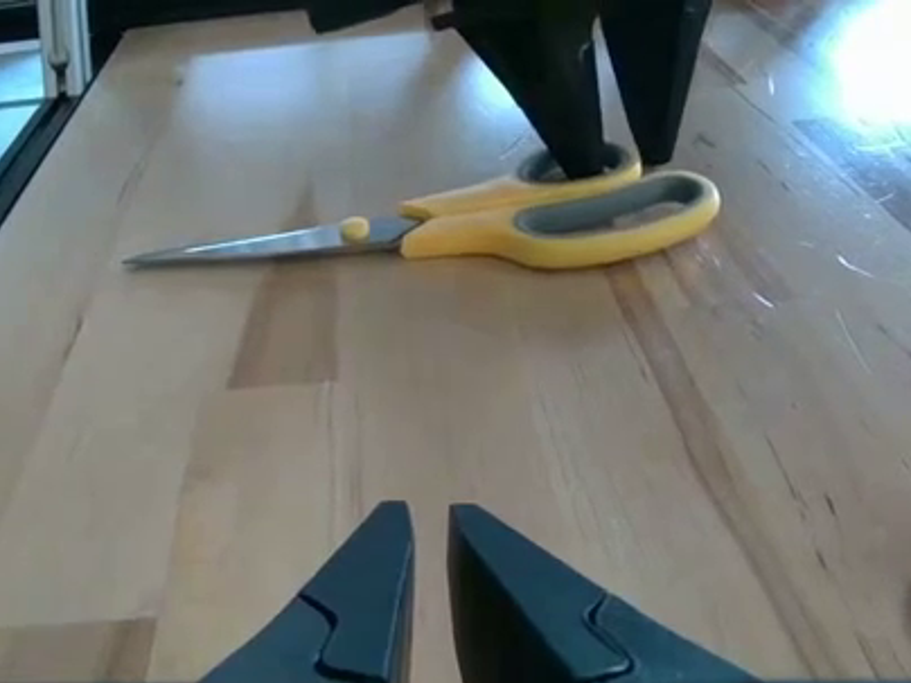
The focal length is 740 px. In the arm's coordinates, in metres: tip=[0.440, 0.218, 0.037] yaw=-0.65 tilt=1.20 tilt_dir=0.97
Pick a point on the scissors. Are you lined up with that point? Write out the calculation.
Scissors: pixel (533, 222)
Going straight down, the gripper lands at: (450, 674)
Gap right in the picture ≈ 0.037 m
Gap up in the picture ≈ 0.144 m
Picture right, in the arm's axes = (cos(yaw), sin(yaw)) = (cos(-0.65), sin(-0.65)) = (0.796, -0.605)
Picture up, in the arm's axes = (-sin(yaw), cos(yaw)) = (0.605, 0.796)
Move = gap right × picture right + gap up × picture up = 0.037 × (0.796, -0.605) + 0.144 × (0.605, 0.796) = (0.117, 0.092) m
Target = tip + move = (0.440, 0.218) + (0.117, 0.092) = (0.557, 0.310) m
Length of the move = √(0.117² + 0.092²) = 0.149 m
Lined up (within 0.02 m)? 0.149 ≥ 0.02, so no
